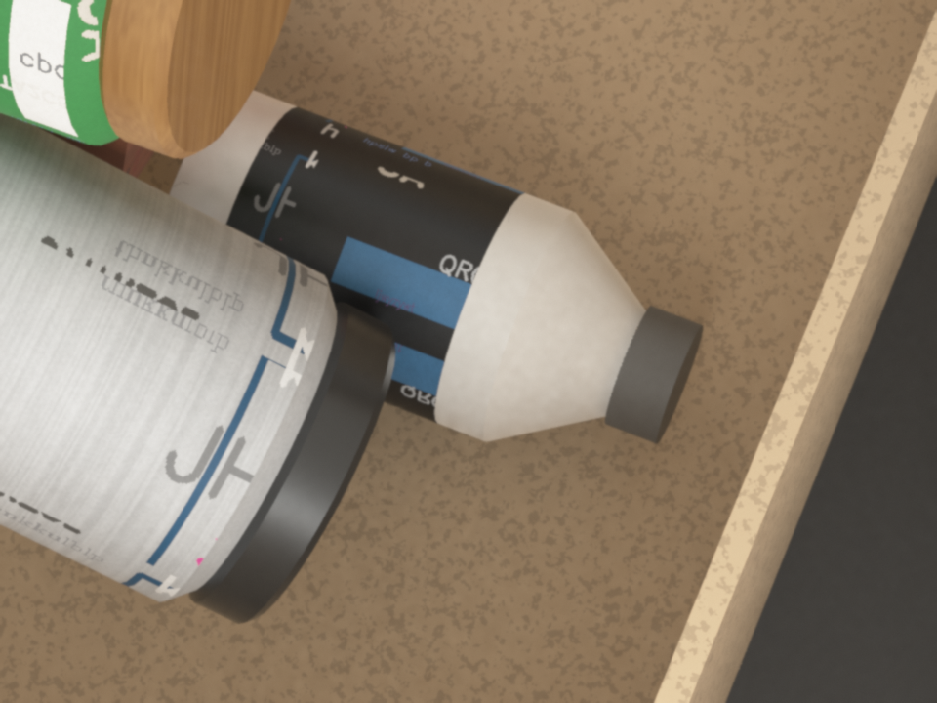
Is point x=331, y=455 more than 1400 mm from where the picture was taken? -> no
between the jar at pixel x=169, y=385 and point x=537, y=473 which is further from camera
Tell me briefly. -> It would be point x=537, y=473.
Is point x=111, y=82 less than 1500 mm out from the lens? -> yes
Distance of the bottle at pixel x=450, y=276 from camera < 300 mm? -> no
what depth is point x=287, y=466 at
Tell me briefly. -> I'd say 682 mm.
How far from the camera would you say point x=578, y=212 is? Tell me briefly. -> 801 mm, roughly.
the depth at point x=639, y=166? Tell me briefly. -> Point x=639, y=166 sits about 804 mm away.
